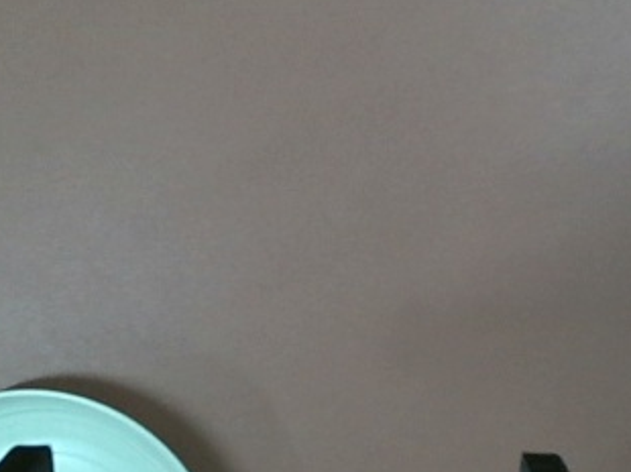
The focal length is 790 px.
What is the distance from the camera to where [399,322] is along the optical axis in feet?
1.376

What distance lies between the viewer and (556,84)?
0.411 m

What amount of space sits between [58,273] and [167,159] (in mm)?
86

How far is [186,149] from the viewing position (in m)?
0.428

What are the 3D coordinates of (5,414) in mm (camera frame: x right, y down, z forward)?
(-162, 93, 421)

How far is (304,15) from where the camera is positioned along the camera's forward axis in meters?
0.422

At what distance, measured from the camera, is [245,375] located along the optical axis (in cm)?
42.6

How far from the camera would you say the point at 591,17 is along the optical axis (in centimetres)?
40.9

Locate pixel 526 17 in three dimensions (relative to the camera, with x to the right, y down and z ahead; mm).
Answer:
(112, -117, 412)

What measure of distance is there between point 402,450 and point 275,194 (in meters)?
0.151

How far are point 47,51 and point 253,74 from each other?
11.5 centimetres

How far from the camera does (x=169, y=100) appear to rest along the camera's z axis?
1.405 ft

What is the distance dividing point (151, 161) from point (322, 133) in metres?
0.094

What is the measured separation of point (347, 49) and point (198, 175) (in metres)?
0.105

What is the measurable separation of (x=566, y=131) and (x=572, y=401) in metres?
0.142

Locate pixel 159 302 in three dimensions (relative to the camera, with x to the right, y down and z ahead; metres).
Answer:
(-0.084, 0.035, 0.430)

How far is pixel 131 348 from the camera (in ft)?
1.415

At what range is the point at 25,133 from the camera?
43.5 centimetres
